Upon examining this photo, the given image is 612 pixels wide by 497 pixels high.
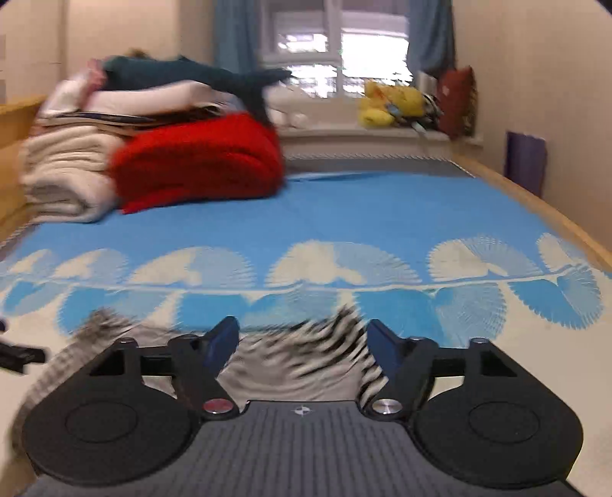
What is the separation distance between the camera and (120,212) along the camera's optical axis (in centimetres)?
87.0

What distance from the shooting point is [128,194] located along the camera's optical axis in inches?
33.08

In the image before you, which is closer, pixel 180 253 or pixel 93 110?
pixel 180 253

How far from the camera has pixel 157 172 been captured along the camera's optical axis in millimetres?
792

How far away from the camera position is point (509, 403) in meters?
0.048

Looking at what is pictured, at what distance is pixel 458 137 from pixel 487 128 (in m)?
0.171

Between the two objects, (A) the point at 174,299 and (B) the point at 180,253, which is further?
(B) the point at 180,253

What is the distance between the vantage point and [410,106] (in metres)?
1.189

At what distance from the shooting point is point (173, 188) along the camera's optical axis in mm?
838

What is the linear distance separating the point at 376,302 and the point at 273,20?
7.303ft

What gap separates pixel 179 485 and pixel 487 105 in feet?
5.091

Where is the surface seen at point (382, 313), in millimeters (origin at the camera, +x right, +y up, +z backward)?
(116, -81, -401)

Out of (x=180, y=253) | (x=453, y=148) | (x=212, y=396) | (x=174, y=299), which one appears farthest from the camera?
(x=453, y=148)

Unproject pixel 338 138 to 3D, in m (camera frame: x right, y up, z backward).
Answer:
(0.164, 0.553, -1.234)

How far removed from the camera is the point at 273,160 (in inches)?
32.62

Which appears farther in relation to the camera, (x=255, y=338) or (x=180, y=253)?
(x=180, y=253)

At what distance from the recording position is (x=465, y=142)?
3.846 ft

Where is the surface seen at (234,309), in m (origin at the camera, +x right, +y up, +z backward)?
(-0.106, -0.079, -0.429)

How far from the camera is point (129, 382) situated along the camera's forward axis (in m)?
0.058

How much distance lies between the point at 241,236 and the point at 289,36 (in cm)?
190.6

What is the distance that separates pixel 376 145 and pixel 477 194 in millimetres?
583

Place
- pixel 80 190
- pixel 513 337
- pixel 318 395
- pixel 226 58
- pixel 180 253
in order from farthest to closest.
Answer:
pixel 226 58 → pixel 80 190 → pixel 180 253 → pixel 513 337 → pixel 318 395

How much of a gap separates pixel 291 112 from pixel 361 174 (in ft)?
1.824
